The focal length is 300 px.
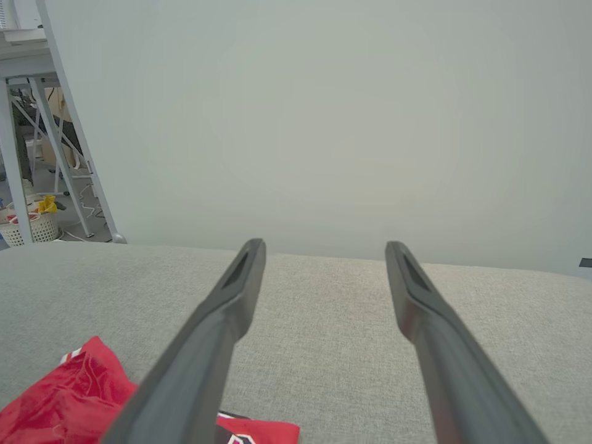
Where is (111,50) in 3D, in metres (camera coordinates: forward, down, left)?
(0.669, -0.376, 0.403)

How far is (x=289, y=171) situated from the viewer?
658 mm

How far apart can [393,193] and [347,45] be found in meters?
0.29

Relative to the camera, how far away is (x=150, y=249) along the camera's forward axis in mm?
550

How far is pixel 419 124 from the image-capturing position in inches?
21.36

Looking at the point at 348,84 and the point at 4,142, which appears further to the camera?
the point at 4,142

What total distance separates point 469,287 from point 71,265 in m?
0.60

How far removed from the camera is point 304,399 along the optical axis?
25.3 cm

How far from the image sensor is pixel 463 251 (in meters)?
0.61

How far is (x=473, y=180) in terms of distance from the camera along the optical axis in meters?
0.55

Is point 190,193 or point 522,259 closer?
point 522,259

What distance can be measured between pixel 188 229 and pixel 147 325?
49.3cm

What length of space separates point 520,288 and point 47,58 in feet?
4.14

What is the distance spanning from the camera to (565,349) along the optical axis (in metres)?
0.28

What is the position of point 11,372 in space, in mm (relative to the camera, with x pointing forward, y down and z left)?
(302, 150, 283)

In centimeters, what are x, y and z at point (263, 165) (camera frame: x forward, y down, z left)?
(67.2, -12.4, 7.1)

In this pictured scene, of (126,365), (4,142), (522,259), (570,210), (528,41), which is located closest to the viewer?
(126,365)

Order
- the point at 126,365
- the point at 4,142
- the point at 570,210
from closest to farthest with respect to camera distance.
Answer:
the point at 126,365, the point at 570,210, the point at 4,142

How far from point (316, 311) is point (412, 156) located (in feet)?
1.22

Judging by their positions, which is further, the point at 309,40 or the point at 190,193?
the point at 190,193

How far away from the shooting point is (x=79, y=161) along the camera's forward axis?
292.4 centimetres

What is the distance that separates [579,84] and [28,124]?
3.09 m

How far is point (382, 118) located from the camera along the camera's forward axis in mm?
557
